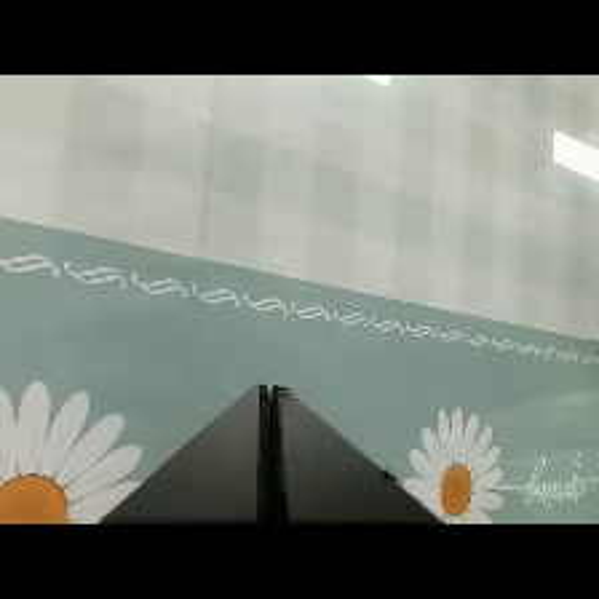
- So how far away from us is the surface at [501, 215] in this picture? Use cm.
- It's about 53.0 cm away.
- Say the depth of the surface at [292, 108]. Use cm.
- About 39.4 cm.
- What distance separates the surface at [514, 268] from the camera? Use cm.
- That's 54.0 cm.
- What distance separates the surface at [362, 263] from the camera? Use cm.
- I'd estimate 42.7 cm.
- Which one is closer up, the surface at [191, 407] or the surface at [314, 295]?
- the surface at [191, 407]
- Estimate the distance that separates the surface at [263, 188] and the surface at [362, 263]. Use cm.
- Around 9.0 cm, point to point.
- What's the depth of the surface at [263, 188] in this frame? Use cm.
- Maybe 37.9 cm.
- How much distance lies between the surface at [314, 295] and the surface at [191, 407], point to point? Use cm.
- Around 10.9 cm.
